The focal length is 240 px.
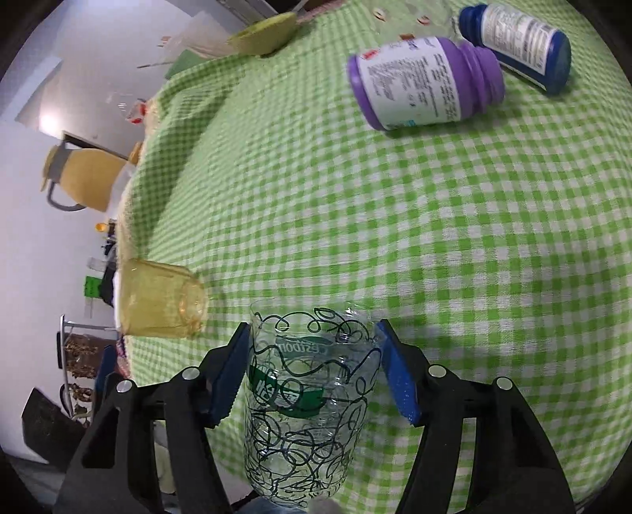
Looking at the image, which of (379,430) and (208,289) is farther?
(208,289)

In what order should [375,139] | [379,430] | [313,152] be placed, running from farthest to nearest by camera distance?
[313,152] → [375,139] → [379,430]

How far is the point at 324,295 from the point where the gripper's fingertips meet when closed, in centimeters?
3.7

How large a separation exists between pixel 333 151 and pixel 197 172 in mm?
239

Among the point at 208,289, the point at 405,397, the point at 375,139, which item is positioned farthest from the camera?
the point at 208,289

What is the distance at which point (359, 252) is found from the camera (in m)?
0.156

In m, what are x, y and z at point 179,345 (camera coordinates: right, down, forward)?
(-0.166, 0.104, 0.255)

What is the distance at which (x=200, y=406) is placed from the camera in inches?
2.45

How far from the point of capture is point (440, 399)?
0.060m

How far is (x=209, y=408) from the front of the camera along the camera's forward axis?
62mm

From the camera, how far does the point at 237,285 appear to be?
0.681 ft

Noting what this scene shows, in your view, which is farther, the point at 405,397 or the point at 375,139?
the point at 375,139

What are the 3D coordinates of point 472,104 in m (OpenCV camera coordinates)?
(0.096, -0.095, 0.101)

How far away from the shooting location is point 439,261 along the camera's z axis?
0.117 meters

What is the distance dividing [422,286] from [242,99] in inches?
14.46

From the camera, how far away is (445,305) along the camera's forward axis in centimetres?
11.8

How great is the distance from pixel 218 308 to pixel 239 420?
0.109m

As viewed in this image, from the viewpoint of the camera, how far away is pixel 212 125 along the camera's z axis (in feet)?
1.127

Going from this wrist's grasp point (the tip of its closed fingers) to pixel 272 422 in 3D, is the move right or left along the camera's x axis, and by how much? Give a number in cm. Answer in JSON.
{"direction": "left", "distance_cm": 1.8}

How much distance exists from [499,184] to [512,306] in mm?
71

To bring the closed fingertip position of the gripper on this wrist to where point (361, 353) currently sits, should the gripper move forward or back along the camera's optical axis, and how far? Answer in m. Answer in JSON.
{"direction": "back", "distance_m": 0.032}

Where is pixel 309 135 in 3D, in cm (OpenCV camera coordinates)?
(-0.5, -11.7, 20.4)

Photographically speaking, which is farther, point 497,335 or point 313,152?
point 313,152

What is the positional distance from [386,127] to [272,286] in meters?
0.145

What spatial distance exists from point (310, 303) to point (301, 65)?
0.303 meters

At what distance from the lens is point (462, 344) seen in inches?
4.22

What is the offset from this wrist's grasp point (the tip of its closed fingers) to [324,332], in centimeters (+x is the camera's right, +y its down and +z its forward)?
(0.3, -0.6, -2.9)
